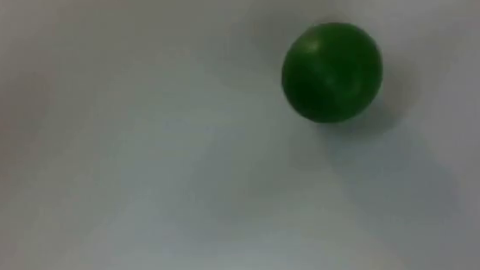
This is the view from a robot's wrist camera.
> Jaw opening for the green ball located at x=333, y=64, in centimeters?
4.3
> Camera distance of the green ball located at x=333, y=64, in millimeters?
223
